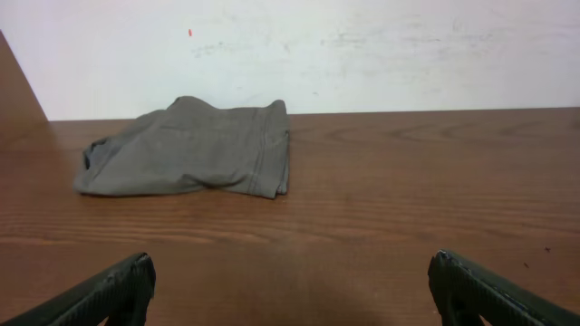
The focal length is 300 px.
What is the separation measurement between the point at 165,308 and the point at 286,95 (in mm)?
424

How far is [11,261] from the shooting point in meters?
0.30

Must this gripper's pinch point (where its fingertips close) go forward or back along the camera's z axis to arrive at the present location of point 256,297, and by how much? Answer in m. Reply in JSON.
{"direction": "forward", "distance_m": 0.168}

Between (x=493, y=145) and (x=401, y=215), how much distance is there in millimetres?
255

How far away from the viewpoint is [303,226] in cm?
33.6

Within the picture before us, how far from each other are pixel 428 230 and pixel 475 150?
219 mm

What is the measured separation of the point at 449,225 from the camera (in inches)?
13.02

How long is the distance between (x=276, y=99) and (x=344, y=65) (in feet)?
0.47

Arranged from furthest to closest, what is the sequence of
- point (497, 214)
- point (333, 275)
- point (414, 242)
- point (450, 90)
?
point (450, 90)
point (497, 214)
point (414, 242)
point (333, 275)

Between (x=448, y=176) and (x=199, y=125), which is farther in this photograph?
(x=199, y=125)

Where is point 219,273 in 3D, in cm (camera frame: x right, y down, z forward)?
(-7.0, 10.7, 28.6)

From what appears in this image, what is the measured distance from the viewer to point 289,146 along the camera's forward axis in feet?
1.61

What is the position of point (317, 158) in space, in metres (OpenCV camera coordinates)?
(0.040, -0.007, 0.457)

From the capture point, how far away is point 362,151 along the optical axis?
47.2 cm

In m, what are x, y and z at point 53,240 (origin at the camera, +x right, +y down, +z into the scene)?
(-0.268, 0.087, 0.328)

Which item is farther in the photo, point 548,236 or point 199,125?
point 199,125

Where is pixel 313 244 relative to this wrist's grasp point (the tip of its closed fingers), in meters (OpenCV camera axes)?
(0.023, 0.053, 0.218)

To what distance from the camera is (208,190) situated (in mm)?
398

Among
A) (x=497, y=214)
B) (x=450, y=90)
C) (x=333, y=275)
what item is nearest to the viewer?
(x=333, y=275)

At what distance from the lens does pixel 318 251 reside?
306 millimetres

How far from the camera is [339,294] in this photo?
10.37 inches

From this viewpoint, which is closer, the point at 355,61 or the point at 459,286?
the point at 459,286

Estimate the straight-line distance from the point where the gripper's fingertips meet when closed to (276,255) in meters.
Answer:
0.22

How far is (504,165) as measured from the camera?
1.405 feet

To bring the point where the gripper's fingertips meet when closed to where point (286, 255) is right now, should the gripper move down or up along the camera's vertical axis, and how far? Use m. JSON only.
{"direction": "down", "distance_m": 0.061}

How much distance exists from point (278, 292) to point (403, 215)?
0.571 ft

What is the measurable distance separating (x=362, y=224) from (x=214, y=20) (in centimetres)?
41.5
